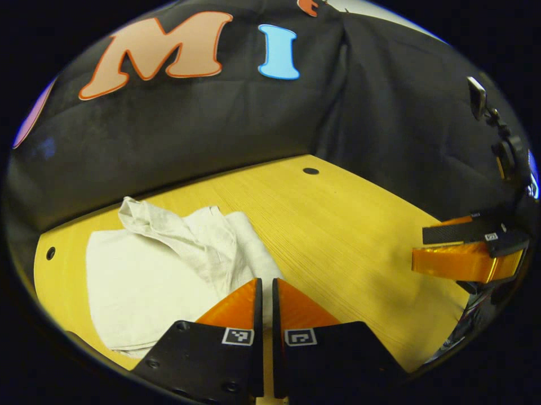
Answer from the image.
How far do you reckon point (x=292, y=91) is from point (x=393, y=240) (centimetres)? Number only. 56.4
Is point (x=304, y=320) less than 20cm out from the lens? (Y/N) Y
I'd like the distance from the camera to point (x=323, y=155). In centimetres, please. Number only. 75.6
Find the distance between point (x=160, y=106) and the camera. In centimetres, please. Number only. 29.2
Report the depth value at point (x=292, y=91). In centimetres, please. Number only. 47.8
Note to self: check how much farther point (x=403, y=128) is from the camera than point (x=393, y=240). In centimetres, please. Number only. 18.5
